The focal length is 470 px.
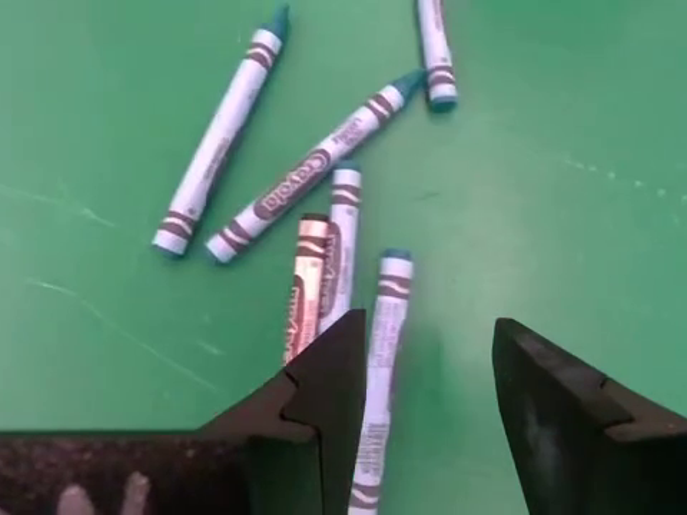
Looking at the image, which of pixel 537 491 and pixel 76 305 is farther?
pixel 76 305

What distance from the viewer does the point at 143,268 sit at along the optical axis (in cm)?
15.0

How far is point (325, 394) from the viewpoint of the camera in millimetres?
71

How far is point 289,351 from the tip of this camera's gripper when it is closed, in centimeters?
4.8

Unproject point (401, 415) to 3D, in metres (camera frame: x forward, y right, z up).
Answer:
(0.141, 0.018, -0.049)

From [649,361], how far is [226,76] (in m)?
0.169

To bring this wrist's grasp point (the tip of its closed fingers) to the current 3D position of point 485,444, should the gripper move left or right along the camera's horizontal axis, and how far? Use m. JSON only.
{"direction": "right", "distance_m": 0.025}

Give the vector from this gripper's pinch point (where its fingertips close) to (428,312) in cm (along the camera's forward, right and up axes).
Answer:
(3.9, 0.8, 0.1)

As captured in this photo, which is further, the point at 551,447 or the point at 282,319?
the point at 282,319

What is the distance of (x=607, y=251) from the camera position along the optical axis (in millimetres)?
150

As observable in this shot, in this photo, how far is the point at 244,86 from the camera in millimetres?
150

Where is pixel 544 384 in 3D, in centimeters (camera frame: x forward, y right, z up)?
(7.7, 3.5, -2.2)

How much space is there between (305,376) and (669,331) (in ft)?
0.444

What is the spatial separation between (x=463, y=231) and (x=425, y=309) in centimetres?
2.9

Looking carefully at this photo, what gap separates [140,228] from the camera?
0.499 feet

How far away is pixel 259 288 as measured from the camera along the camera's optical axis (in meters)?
0.149

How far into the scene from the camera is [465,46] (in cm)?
16.3

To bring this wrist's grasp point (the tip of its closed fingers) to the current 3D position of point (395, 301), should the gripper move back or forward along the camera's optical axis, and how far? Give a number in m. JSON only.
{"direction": "forward", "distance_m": 0.033}

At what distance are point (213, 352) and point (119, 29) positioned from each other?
11.6 cm

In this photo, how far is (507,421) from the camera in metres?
0.094

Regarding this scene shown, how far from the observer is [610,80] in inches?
6.38

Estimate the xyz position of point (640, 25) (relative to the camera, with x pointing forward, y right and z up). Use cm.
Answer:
(16.7, 11.3, 8.9)

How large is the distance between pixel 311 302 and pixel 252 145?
0.056 m

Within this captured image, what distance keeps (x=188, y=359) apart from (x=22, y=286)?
2.21 inches
